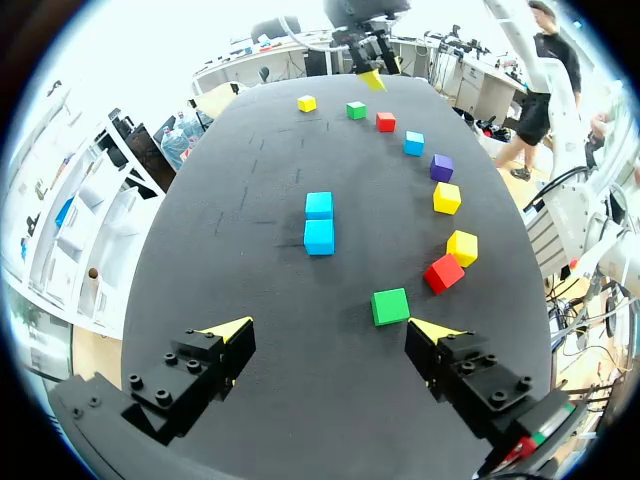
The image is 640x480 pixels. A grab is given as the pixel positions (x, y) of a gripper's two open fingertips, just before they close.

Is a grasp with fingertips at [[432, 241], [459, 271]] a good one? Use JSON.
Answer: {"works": false, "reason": "slips"}

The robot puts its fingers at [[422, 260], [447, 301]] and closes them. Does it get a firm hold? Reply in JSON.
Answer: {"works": true}

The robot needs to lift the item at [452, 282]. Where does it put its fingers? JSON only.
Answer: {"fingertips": [[425, 261], [454, 292]]}

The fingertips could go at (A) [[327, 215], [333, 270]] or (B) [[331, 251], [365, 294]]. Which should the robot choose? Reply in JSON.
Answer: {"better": "A", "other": "finger_hits_object"}

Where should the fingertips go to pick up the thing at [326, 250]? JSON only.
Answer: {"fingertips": [[299, 242], [343, 240]]}

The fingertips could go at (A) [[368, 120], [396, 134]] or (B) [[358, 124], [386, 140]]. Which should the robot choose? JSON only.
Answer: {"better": "A", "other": "misses"}

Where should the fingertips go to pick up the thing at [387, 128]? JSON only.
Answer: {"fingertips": [[371, 125], [397, 125]]}

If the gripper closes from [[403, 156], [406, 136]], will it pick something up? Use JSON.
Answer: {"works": true}

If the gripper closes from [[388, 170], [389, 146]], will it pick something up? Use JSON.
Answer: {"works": false, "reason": "misses"}

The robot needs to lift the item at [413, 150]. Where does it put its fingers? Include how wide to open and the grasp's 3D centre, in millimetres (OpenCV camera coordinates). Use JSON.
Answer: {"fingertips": [[397, 144], [426, 150]], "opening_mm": 53, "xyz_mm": [145, -169, 320]}

